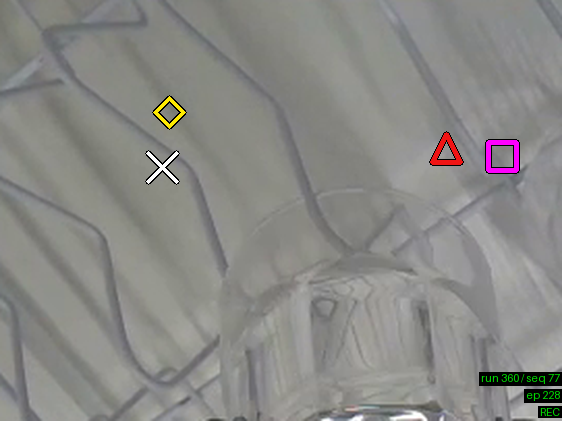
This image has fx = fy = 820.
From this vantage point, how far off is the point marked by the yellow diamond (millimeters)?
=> About 276 mm
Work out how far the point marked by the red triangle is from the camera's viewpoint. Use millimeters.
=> About 267 mm
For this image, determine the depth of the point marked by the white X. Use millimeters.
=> About 279 mm
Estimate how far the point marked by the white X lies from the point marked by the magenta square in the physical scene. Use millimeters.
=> About 112 mm
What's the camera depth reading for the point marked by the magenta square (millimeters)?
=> About 265 mm
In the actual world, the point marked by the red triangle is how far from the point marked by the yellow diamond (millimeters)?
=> About 91 mm
